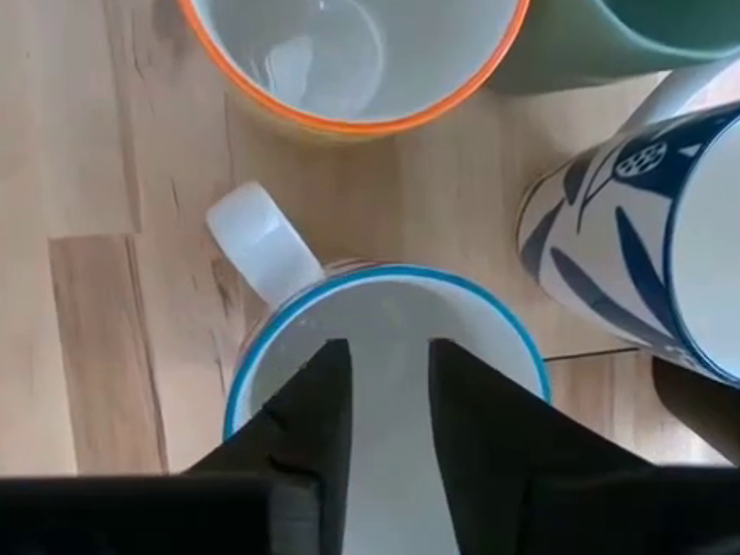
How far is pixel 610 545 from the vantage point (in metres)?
0.049

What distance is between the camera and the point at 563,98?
0.253 metres

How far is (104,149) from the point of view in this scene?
10.00 inches

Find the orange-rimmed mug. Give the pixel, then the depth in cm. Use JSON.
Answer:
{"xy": [351, 48], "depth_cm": 22.9}

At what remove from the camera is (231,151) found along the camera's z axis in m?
0.267

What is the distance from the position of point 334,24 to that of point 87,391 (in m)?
0.209

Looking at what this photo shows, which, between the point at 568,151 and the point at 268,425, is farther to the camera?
the point at 568,151

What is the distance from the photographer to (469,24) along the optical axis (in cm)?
14.6

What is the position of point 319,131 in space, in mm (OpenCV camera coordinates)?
(-12, -34, 125)

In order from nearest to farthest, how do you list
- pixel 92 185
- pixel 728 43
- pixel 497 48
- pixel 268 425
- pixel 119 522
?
pixel 119 522, pixel 268 425, pixel 497 48, pixel 728 43, pixel 92 185

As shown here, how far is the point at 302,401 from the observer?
0.076 metres

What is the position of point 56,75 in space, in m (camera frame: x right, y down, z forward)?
(-0.146, -0.094, 0.246)

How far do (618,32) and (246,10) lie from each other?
14.3cm

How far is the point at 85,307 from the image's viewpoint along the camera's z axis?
261 millimetres

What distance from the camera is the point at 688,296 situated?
15.1 centimetres

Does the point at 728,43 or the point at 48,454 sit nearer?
the point at 728,43

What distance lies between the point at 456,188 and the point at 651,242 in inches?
4.25

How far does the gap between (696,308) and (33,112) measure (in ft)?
0.905
